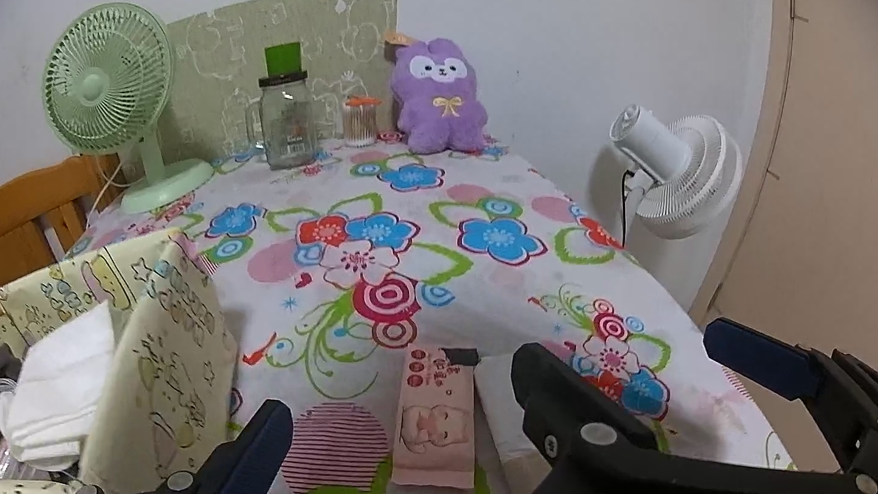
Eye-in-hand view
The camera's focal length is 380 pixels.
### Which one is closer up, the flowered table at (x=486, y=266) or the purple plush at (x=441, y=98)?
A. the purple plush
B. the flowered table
B.

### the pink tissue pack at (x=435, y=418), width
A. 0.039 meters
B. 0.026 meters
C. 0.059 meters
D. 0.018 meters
A.

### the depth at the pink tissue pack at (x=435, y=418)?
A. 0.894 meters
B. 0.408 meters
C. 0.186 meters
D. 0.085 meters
C.

